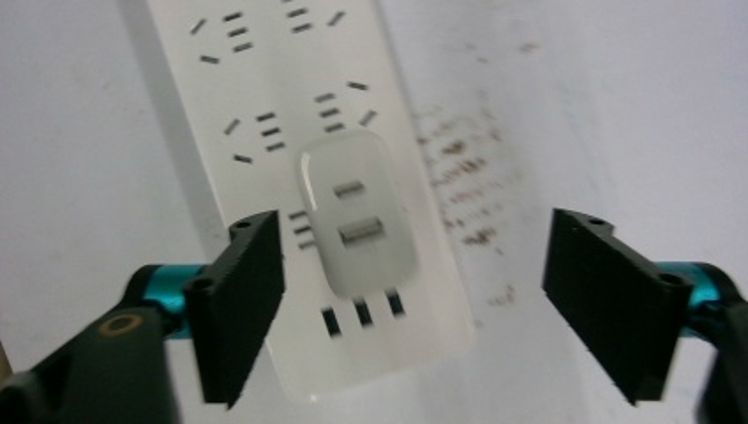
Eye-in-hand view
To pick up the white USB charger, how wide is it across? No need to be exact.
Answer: 4 centimeters
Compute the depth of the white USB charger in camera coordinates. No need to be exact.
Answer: 16 centimeters
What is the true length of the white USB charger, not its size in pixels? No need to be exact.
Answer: 6 centimeters
